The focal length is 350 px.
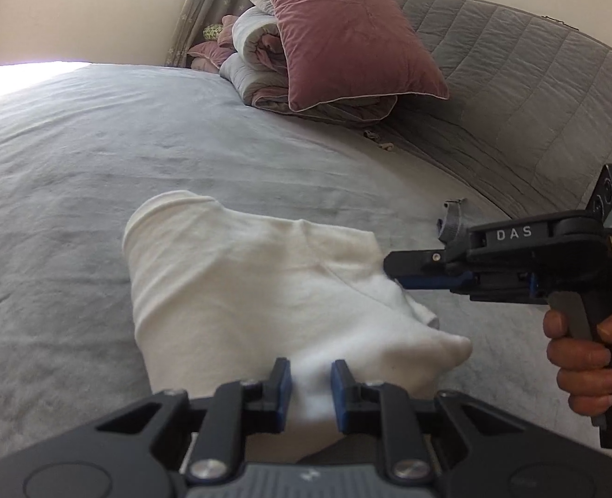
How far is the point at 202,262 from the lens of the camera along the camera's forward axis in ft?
0.570

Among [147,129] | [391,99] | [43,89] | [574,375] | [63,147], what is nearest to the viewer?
[574,375]

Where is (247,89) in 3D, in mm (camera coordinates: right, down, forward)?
(-168, -462, 918)

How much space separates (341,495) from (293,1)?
1.030 metres

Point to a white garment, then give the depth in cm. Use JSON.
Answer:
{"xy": [239, 279], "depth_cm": 17.6}

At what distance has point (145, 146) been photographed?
1.437 ft

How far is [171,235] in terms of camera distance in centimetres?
18.5

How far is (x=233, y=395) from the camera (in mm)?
90

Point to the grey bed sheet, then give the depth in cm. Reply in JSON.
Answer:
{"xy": [58, 182], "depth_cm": 29.3}

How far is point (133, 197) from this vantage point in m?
0.315

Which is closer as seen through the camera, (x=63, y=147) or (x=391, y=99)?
(x=63, y=147)

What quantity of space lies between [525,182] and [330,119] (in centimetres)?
58.4

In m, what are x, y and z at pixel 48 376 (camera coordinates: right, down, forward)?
(-0.137, 0.063, 0.137)

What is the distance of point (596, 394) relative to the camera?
0.137 m

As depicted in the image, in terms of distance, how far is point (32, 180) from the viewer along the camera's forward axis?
0.279 metres

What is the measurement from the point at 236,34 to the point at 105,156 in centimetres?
92.0

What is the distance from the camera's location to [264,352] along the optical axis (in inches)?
6.03

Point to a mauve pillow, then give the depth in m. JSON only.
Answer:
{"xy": [346, 33], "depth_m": 0.741}

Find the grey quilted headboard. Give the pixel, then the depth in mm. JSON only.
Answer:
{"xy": [546, 93], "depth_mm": 726}

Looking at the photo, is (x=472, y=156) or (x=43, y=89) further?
(x=472, y=156)

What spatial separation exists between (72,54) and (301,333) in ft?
8.233
